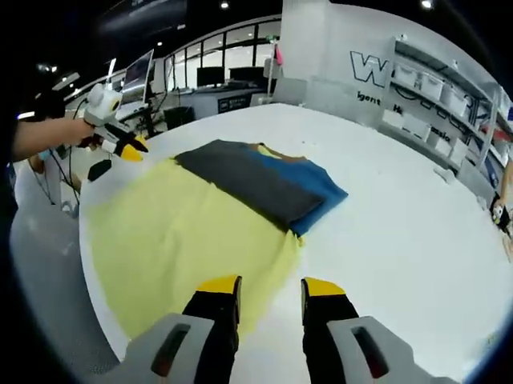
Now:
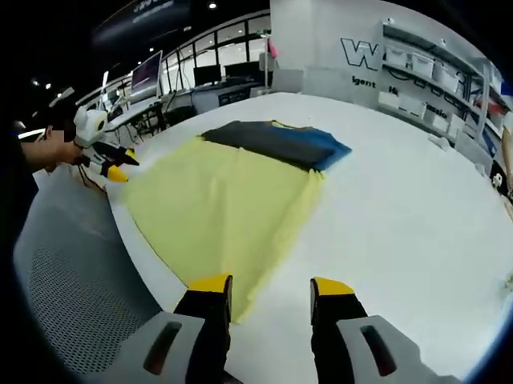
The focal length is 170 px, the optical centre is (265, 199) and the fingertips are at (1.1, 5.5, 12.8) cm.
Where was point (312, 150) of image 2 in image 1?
[296, 197]
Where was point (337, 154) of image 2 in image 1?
[327, 204]
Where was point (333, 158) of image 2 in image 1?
[320, 210]
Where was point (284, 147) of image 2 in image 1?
[263, 190]
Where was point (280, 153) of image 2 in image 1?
[256, 199]
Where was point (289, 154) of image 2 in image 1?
[266, 203]
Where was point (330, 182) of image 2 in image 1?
[312, 246]
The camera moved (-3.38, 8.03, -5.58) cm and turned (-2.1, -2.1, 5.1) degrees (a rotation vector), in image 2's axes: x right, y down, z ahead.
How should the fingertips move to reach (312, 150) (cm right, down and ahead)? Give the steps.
Match in image 1: (296, 197)
Lens distortion: too large to triangulate
Estimated depth ~ 32.2 cm
Right of the camera ~ 9.4 cm
Down from the camera ~ -10.1 cm
Offset = (right, down, depth) - fingertips = (9.4, -10.1, 32.2) - (1.1, 5.5, 12.8) = (8.3, -15.6, 19.4) cm
Is that point where the fingertips would close? no
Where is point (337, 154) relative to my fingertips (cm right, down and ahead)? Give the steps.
Match in image 1: (327, 204)
Lens distortion: too large to triangulate
Estimated depth ~ 30.9 cm
Right of the camera ~ 14.2 cm
Down from the camera ~ -9.0 cm
Offset = (right, down, depth) - fingertips = (14.2, -9.0, 30.9) - (1.1, 5.5, 12.8) = (13.1, -14.5, 18.1) cm
Is that point where the fingertips would close? no
